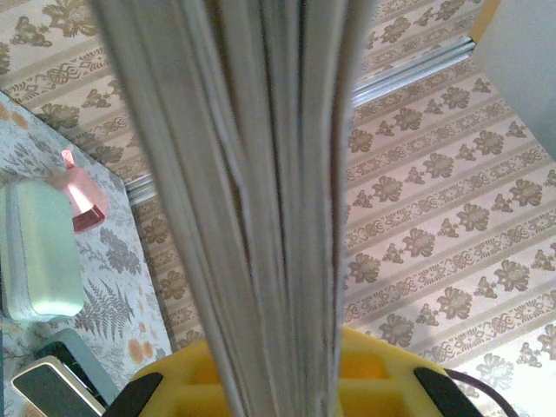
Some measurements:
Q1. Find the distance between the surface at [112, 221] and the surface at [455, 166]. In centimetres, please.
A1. 76.2

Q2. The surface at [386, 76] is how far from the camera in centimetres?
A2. 85.3

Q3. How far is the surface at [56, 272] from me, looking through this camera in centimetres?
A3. 36.7

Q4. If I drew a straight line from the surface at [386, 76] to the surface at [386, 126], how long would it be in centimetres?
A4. 13.0

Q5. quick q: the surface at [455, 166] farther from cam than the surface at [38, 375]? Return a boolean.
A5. True

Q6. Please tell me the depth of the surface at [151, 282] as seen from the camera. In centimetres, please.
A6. 70.6

